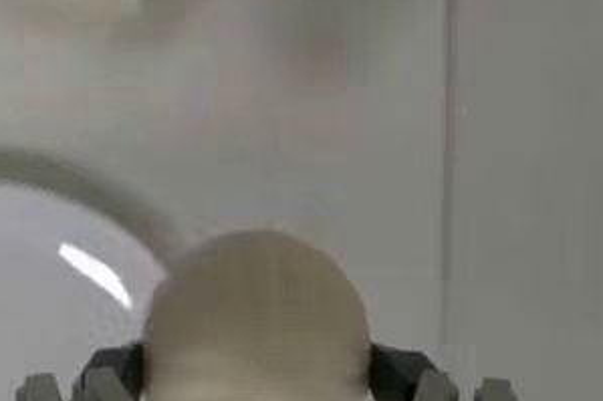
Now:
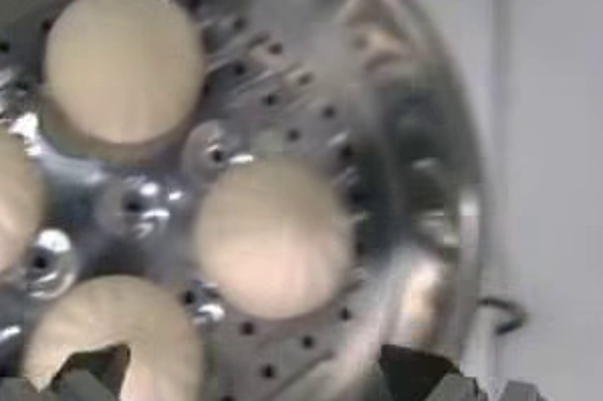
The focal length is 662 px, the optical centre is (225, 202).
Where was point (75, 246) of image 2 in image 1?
out of view
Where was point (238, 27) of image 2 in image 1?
out of view
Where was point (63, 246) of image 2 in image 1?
out of view
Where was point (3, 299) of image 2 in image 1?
out of view
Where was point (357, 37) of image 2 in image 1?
out of view
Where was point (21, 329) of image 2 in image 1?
out of view
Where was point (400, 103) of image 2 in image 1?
out of view
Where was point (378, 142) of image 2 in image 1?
out of view
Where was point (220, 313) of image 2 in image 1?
out of view
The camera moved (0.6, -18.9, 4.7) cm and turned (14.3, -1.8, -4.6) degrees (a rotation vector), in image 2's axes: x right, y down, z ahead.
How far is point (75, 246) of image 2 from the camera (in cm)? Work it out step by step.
In image 1: out of view, so can't triangulate
Estimated depth ≈ 31.7 cm
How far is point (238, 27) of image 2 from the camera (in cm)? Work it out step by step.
In image 1: out of view, so can't triangulate
Estimated depth ≈ 35.7 cm
